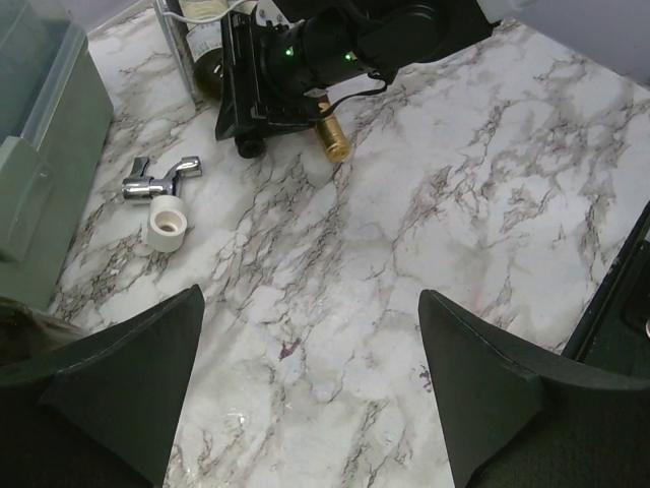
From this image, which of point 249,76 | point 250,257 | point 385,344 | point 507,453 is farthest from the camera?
point 250,257

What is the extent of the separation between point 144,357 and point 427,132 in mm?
467

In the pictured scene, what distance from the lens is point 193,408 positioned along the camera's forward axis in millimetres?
360

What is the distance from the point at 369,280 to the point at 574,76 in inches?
16.88

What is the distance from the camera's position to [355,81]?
531mm

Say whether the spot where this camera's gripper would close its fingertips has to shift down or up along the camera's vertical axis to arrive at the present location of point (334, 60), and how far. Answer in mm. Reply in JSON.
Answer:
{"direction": "up", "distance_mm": 165}

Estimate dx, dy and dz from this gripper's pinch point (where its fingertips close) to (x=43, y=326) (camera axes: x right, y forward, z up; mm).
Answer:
(-155, 75, -25)

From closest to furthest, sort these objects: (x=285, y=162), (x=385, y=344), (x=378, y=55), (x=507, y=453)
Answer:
(x=507, y=453) < (x=378, y=55) < (x=385, y=344) < (x=285, y=162)

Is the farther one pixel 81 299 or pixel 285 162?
pixel 285 162

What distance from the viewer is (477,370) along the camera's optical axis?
0.305 feet

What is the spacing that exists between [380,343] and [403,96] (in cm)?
32.6

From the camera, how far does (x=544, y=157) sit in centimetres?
49.2

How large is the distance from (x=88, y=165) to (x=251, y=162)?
6.97 inches

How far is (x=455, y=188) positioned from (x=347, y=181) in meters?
0.13

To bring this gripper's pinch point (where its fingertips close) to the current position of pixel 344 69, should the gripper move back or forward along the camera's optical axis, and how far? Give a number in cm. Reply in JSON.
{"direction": "forward", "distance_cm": 16.5}

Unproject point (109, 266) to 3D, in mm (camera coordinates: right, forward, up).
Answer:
(-228, 412, -19)

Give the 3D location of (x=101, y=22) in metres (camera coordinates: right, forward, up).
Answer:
(-0.325, 0.562, 0.323)

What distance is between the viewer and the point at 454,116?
51.3 centimetres

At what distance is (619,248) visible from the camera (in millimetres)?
443

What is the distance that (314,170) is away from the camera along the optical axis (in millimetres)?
470

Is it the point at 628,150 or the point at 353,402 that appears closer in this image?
the point at 353,402

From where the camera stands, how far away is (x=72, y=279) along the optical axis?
405 millimetres

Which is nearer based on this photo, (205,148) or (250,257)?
(250,257)

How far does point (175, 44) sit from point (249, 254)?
247mm

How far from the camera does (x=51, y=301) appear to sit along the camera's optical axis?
395mm

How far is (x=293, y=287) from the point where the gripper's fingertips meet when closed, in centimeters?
26.3

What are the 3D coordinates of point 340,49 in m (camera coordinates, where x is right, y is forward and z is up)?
(0.009, 0.298, 0.150)
